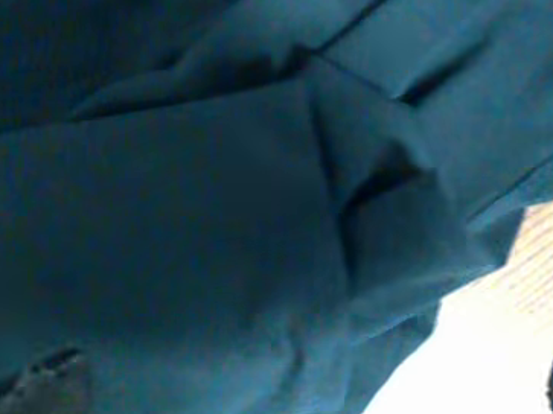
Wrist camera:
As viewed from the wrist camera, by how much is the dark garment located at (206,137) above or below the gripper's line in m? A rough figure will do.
Up 0.02m
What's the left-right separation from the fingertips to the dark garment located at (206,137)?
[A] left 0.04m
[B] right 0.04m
A
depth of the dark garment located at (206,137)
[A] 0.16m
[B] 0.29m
A
